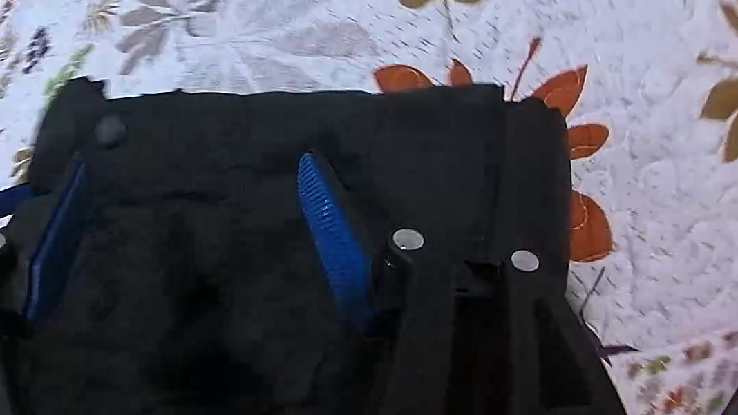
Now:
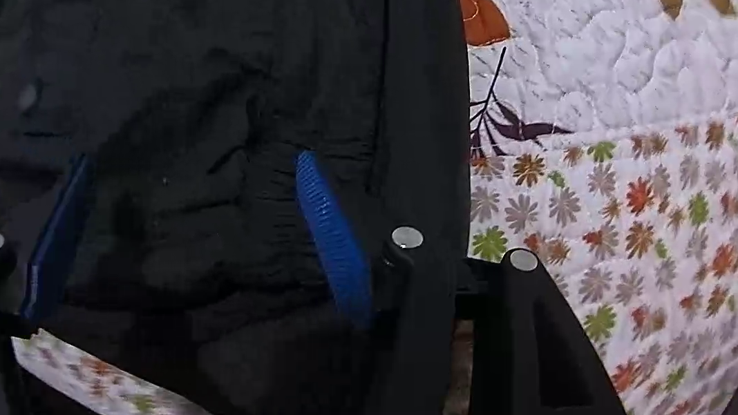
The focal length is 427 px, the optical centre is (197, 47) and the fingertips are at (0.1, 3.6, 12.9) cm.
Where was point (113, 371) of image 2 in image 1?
out of view
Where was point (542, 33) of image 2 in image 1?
[641, 251]
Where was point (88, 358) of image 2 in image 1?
out of view
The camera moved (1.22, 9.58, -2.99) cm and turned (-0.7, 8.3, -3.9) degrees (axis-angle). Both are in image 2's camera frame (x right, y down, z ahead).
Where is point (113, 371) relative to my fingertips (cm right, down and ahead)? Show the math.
In image 1: out of view, so can't triangulate
Depth by eye ≈ 17.1 cm
Right of the camera ≈ -4.4 cm
Down from the camera ≈ 16.8 cm
From the fingertips = (right, down, depth) − fingertips = (-4.4, 16.8, 17.1) − (0.1, 3.6, 12.9) = (-4.5, 13.2, 4.2) cm
Between the fingers? no
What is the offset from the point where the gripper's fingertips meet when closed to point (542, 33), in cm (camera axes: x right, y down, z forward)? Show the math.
In image 1: (641, 251)
Lens distortion: too large to triangulate
Depth by eye ≈ 13.5 cm
Right of the camera ≈ 14.5 cm
Down from the camera ≈ -0.6 cm
From the fingertips = (right, down, depth) − fingertips = (14.5, -0.6, 13.5) − (0.1, 3.6, 12.9) = (14.4, -4.2, 0.6) cm
Between the fingers? no
